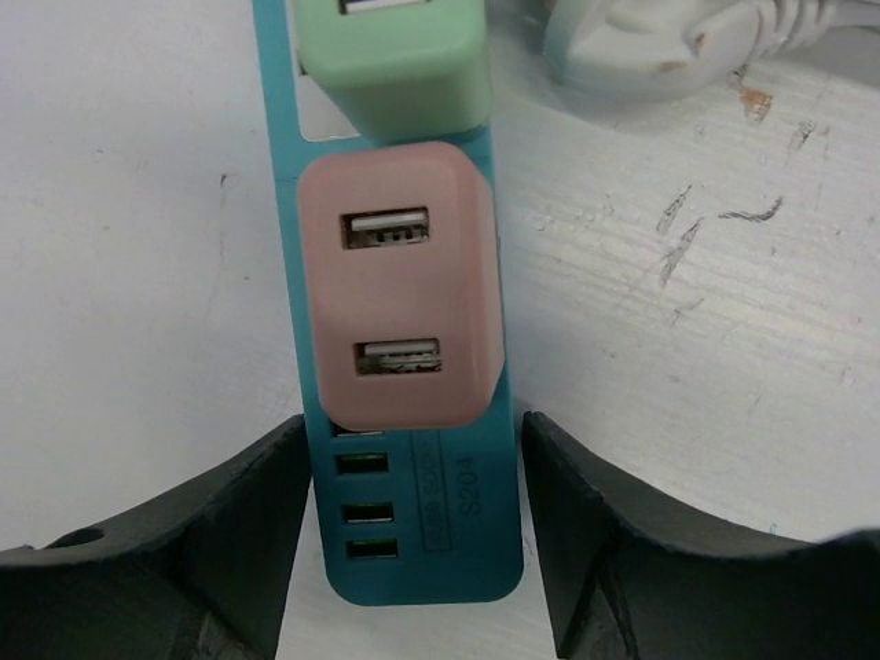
If the gripper always grabs whichever remaining object is closest to the camera, would it grab the green plug at (399,62) earlier than the teal socket strip at (413,536)?
Yes
With fake shallow focus locked on the nearest part of the scene, which of the green plug at (399,62) or the teal socket strip at (413,536) would look softer?
The teal socket strip
Going from the top of the image toward the bottom, which do you get to later: the pink USB plug at (402,289) or the green plug at (399,62)?
The pink USB plug
